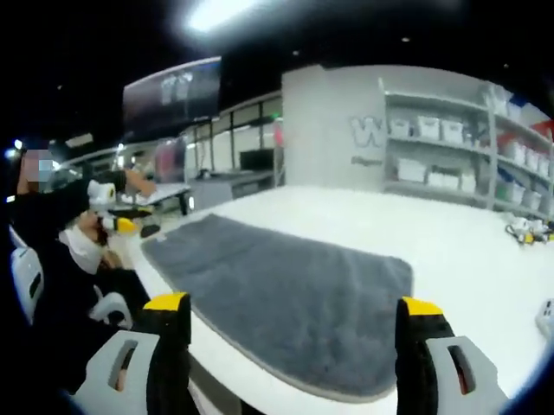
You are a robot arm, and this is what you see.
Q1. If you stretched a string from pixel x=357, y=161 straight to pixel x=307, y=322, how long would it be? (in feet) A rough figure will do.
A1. 9ft.

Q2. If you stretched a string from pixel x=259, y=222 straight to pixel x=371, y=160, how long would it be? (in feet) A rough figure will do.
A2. 8ft.

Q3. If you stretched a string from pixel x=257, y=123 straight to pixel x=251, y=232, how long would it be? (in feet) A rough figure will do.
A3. 13ft.

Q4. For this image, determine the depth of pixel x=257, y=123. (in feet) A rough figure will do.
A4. 12ft.

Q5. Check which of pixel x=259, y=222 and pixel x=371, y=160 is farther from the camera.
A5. Pixel x=371, y=160.

